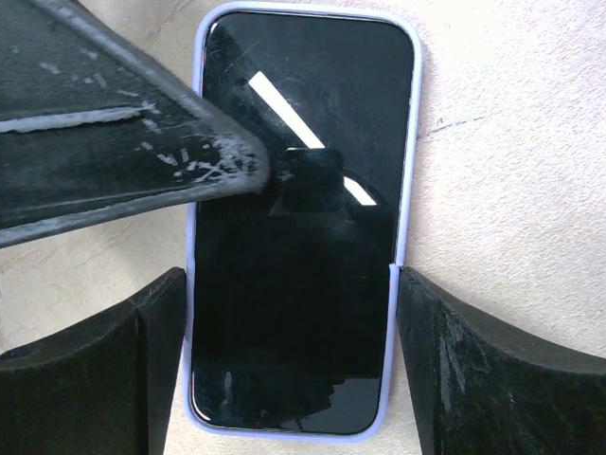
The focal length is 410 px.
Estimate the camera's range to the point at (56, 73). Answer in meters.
I'd estimate 0.088 m.
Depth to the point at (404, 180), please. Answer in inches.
5.4 in or so.
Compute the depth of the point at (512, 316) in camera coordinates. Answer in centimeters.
The camera is 14.0 cm from the point at (512, 316).
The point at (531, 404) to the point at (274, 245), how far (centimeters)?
It's about 9.3 cm.
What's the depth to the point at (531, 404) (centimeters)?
Approximately 6.2 cm.
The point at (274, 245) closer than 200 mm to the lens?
Yes
